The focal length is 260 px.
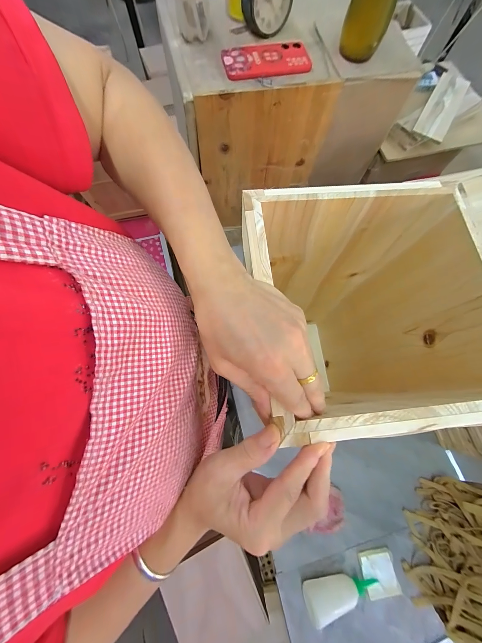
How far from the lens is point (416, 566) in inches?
21.45

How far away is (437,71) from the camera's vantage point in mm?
728

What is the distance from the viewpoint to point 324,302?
56.9 cm

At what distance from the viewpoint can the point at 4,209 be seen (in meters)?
0.14

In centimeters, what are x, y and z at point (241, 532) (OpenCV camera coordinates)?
(0.1, 15.6, 19.0)

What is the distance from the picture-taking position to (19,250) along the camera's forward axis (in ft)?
0.45

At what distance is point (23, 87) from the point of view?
152 millimetres

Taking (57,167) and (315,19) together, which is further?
(315,19)

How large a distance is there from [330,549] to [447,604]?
21.6cm

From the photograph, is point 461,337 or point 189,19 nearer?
point 461,337

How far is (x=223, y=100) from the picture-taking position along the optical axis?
0.47 m

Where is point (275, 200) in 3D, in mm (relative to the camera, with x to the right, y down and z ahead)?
(37, -132, 280)

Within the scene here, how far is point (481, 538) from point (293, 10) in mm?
1141

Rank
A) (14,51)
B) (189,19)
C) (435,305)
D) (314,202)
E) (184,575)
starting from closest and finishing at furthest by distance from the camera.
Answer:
(14,51), (314,202), (435,305), (189,19), (184,575)

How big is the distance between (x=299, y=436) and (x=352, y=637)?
0.64 m

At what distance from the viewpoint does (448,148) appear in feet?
2.23

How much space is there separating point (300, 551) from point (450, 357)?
53.8 cm

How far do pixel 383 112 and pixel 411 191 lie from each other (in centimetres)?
42.5

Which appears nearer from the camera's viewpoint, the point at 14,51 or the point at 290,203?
the point at 14,51

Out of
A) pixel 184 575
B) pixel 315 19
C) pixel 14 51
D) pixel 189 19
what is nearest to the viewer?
pixel 14 51

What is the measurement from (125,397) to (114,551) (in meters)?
0.11

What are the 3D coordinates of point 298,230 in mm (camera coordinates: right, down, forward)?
(73, -115, 326)

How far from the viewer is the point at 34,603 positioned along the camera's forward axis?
0.452 ft
